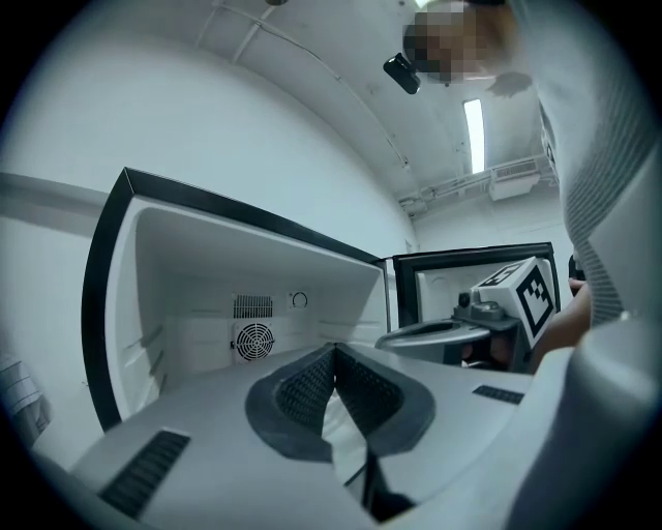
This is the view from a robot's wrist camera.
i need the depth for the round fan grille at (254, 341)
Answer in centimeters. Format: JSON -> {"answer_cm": 29.1}
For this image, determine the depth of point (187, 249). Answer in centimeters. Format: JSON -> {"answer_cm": 13.1}
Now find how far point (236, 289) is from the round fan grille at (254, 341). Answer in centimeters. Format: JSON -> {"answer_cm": 11.7}
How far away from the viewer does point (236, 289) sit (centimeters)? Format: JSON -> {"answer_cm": 29.1}
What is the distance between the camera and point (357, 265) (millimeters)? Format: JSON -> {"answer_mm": 262}
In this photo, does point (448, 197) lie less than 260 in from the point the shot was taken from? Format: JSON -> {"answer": true}
